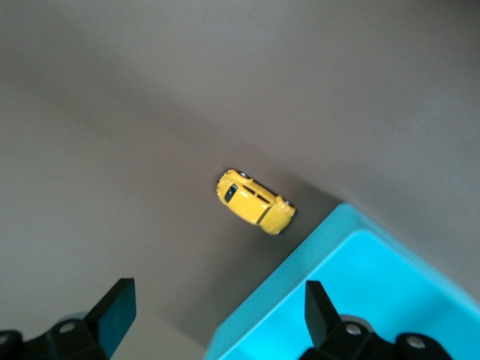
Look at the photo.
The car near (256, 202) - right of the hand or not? Yes.
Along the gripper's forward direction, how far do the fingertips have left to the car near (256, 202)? 0.202 meters.
